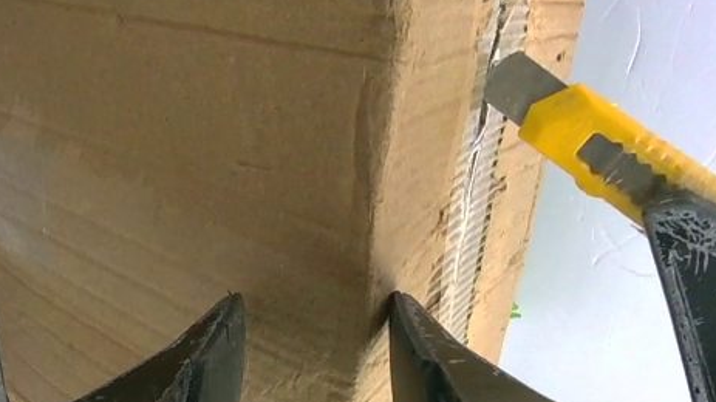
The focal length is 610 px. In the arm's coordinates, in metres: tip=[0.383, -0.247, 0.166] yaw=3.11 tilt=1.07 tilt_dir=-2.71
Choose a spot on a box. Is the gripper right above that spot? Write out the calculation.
Box: pixel (218, 61)
Where the gripper would land: (90, 231)
Error right in the picture: about -0.003 m
Error up in the picture: about 0.058 m
Picture right, in the arm's axes = (cos(yaw), sin(yaw)) = (cos(3.11), sin(3.11)) = (-1.000, 0.032)
Picture up, in the arm's axes = (-sin(yaw), cos(yaw)) = (-0.032, -1.000)
Move = error right * picture right + error up * picture up = -0.003 * (-1.000, 0.032) + 0.058 * (-0.032, -1.000) = (0.001, -0.058) m
New position = tip + move = (0.383, -0.247) + (0.001, -0.058) = (0.384, -0.305) m
Distance to move = sqrt(0.001^2 + (-0.058)^2) = 0.058 m
Lined up (within 0.02 m)? 0.058 >= 0.02, so no
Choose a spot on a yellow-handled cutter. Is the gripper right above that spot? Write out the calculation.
Yellow-handled cutter: pixel (620, 164)
Where the gripper would land: (90, 231)
Error right in the picture: about 0.069 m
Error up in the picture: about 0.025 m
Picture right, in the arm's axes = (cos(yaw), sin(yaw)) = (cos(3.11), sin(3.11)) = (-1.000, 0.032)
Picture up, in the arm's axes = (-sin(yaw), cos(yaw)) = (-0.032, -1.000)
Move = error right * picture right + error up * picture up = 0.069 * (-1.000, 0.032) + 0.025 * (-0.032, -1.000) = (-0.070, -0.023) m
New position = tip + move = (0.383, -0.247) + (-0.070, -0.023) = (0.313, -0.270) m
Distance to move = sqrt((-0.070)^2 + (-0.023)^2) = 0.074 m
Lined up (within 0.02 m)? 0.074 >= 0.02, so no
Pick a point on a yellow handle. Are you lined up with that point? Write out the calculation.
Yellow handle: pixel (569, 118)
Where the gripper would land: (90, 231)
Error right in the picture: about 0.070 m
Error up in the picture: about 0.035 m
Picture right, in the arm's axes = (cos(yaw), sin(yaw)) = (cos(3.11), sin(3.11)) = (-1.000, 0.032)
Picture up, in the arm's axes = (-sin(yaw), cos(yaw)) = (-0.032, -1.000)
Move = error right * picture right + error up * picture up = 0.070 * (-1.000, 0.032) + 0.035 * (-0.032, -1.000) = (-0.071, -0.033) m
New position = tip + move = (0.383, -0.247) + (-0.071, -0.033) = (0.312, -0.280) m
Distance to move = sqrt((-0.071)^2 + (-0.033)^2) = 0.078 m
Lined up (within 0.02 m)? 0.078 >= 0.02, so no
